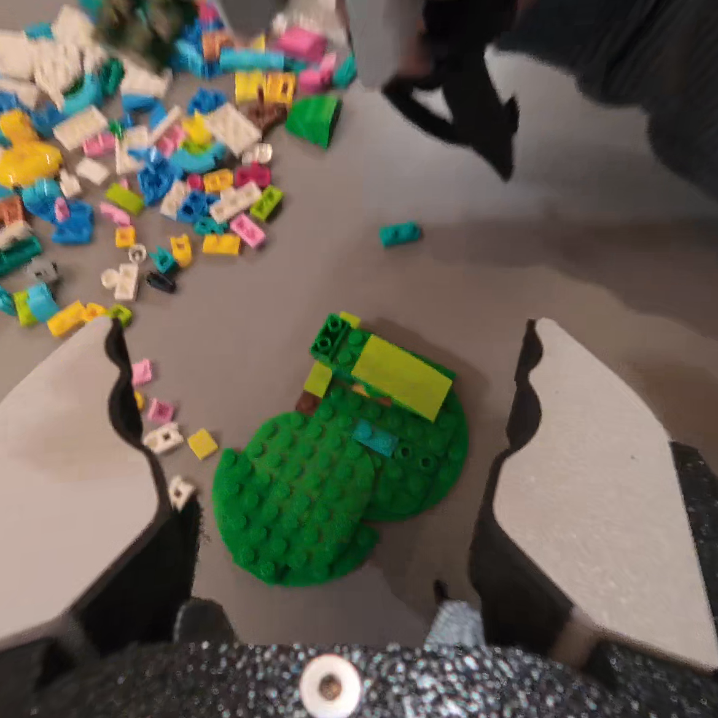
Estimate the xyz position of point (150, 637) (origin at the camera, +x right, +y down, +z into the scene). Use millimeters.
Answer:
(-69, 90, 159)

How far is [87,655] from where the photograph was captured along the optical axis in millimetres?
61

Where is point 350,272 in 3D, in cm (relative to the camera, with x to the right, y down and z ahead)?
(-0.5, -3.8, 21.4)

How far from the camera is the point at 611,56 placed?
0.173m

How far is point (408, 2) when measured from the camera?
10.8cm

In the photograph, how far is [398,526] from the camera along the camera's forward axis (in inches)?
7.02

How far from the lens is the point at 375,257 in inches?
8.51

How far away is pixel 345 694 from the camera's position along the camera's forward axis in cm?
5.2

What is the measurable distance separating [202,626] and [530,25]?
19.4cm

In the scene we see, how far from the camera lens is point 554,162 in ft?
0.764

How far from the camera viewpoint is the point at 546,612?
0.067m

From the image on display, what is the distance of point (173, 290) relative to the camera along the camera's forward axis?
20.8cm

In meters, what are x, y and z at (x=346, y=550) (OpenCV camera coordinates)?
(-0.006, 0.065, 0.171)
